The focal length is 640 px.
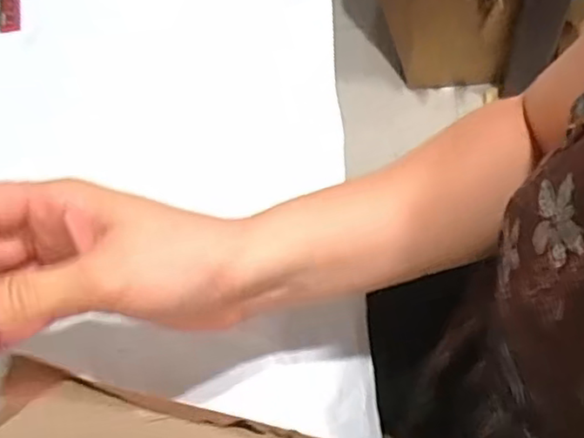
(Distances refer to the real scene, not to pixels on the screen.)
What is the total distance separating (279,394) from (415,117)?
1.10 m

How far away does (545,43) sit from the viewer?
126.3 cm

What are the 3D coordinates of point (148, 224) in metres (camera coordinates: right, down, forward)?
(-0.061, 0.003, 0.286)

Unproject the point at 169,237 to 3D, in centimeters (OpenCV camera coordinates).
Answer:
(-5.1, 0.8, 28.2)

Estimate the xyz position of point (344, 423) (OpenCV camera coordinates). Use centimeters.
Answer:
(3.2, 12.7, 38.6)

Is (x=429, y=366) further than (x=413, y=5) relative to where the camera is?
No

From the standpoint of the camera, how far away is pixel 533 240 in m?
0.25

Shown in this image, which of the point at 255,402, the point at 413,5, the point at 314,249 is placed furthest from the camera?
the point at 413,5

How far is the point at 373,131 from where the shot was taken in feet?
4.45

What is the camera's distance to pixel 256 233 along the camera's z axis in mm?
304

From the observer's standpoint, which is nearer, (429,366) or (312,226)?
(312,226)

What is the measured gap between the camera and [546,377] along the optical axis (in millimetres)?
241

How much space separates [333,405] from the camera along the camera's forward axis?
0.39 metres

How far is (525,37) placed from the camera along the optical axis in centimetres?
125.9

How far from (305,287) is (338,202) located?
5.1cm

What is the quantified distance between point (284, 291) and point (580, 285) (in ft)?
0.47

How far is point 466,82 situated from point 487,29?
0.14m

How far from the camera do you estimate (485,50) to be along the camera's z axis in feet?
4.22

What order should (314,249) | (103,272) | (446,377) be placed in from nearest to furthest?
1. (103,272)
2. (314,249)
3. (446,377)

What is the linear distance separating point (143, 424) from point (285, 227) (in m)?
0.11

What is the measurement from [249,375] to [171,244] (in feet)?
0.41

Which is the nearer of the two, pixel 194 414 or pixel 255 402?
pixel 194 414

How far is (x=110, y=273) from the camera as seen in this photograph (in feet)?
0.88
